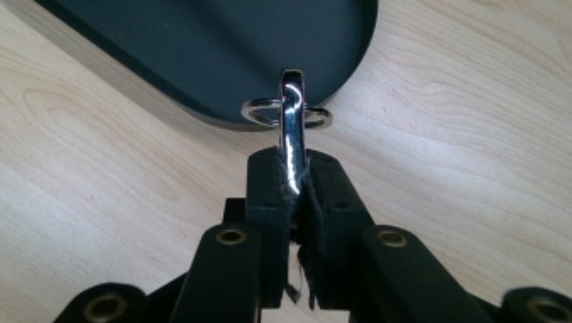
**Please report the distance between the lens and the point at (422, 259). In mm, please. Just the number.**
68

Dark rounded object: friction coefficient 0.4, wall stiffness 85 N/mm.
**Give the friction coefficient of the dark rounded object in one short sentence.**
Its friction coefficient is 0.4.

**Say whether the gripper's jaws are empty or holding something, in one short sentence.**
The jaws are holding something.

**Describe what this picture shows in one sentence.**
A black gripper holds a shiny silver item with a ring on it, with a dark tray-like object on a pale, wood-grained surface below.

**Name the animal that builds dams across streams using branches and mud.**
The beaver

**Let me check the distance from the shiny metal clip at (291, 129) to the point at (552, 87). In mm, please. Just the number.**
252

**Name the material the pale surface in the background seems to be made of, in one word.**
Wood

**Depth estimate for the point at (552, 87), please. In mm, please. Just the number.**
259

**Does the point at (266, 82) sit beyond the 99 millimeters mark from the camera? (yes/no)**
Yes.

